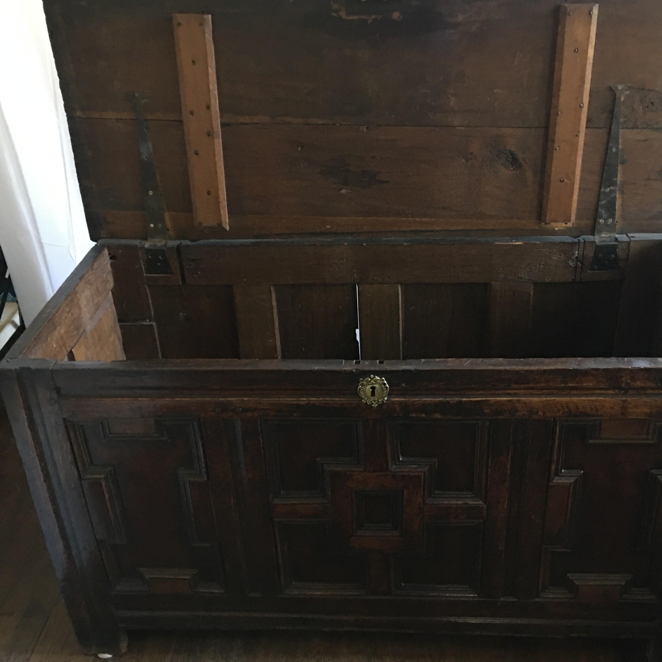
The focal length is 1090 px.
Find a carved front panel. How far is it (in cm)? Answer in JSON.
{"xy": [378, 504], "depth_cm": 178.5}
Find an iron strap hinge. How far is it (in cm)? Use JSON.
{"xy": [150, 177], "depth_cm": 199.0}
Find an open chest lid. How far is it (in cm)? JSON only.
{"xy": [388, 100], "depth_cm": 191.6}
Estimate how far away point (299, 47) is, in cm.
187.7
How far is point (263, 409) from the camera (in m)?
1.690
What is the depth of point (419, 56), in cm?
187.3
